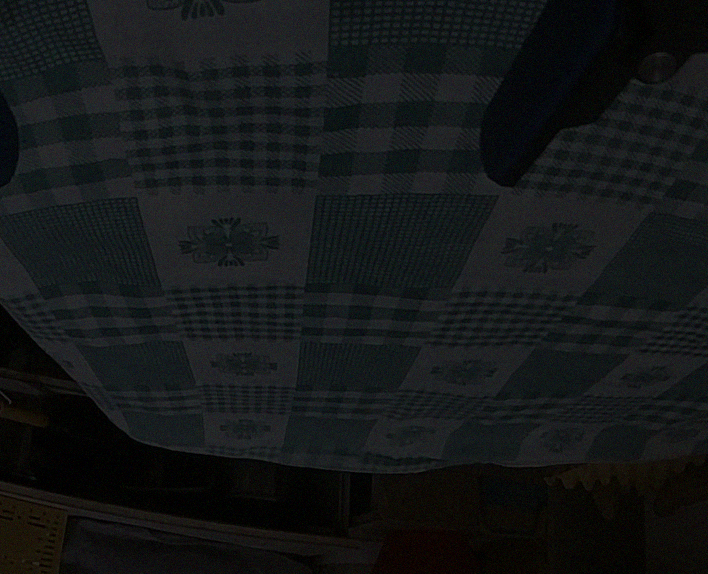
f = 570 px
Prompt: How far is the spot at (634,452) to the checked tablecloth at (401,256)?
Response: 0.429 m

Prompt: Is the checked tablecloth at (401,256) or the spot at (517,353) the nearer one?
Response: The checked tablecloth at (401,256)

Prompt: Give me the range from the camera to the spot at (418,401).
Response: 0.457 m

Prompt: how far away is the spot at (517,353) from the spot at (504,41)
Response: 0.248 m

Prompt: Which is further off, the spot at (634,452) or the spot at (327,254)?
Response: The spot at (634,452)

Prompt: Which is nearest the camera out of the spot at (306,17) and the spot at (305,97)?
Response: The spot at (306,17)

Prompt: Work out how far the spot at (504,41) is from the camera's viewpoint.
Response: 0.176 m

